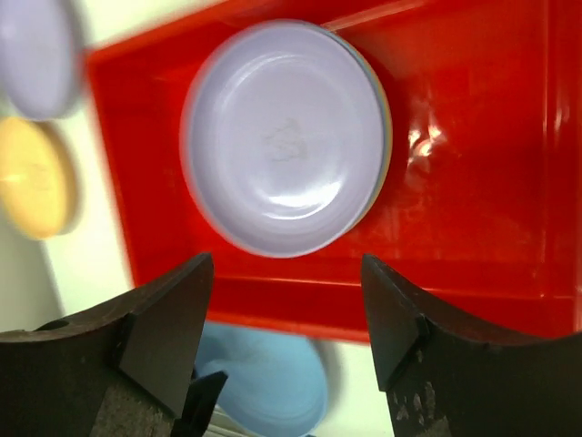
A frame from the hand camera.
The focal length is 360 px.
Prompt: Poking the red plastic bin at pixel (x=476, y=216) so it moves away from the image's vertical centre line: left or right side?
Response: left

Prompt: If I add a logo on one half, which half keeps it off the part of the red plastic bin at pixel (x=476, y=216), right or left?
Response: left

